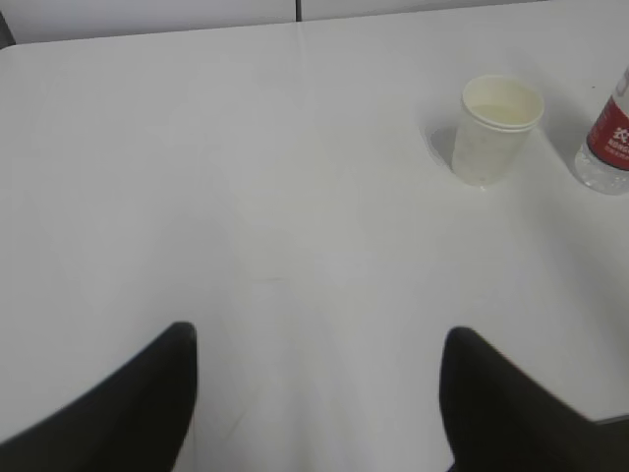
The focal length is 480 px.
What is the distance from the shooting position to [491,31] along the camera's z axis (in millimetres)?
662

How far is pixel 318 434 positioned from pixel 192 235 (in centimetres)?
19.2

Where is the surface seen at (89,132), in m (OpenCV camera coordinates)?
(-0.228, -0.089, 0.494)

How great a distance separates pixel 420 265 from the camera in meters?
0.395

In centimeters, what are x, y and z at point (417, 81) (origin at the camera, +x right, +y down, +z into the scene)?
(12.2, -16.5, 57.7)

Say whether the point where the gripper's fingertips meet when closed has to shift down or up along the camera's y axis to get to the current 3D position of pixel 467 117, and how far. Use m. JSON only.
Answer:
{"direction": "up", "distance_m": 0.120}

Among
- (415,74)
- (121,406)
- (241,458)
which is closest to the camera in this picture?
(121,406)

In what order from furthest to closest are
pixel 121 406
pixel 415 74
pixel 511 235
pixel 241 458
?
1. pixel 415 74
2. pixel 511 235
3. pixel 241 458
4. pixel 121 406

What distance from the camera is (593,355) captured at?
0.345m

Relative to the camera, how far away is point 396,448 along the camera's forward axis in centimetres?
30.0

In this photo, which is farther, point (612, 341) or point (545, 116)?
point (545, 116)

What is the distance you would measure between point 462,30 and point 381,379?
1.695 ft

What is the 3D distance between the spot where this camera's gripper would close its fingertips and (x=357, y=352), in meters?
0.232

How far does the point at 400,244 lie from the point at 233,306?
14.8 cm

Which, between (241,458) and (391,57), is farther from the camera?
(391,57)

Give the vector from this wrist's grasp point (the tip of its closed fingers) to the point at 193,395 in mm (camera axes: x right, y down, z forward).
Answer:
(-32, 7, -3)

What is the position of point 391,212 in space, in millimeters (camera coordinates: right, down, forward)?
(69, -6, 433)

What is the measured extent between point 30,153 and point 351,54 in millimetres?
379

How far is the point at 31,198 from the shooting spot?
43.1 cm

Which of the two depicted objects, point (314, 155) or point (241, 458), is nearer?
point (241, 458)

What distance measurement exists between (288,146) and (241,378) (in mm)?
245

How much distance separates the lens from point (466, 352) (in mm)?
103

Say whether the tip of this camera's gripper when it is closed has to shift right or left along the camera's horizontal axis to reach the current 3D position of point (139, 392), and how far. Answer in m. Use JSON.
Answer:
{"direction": "left", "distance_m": 0.034}

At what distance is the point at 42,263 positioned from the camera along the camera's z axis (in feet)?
1.262

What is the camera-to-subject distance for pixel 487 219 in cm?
43.0

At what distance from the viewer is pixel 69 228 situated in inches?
16.11

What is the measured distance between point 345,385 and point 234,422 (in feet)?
0.248
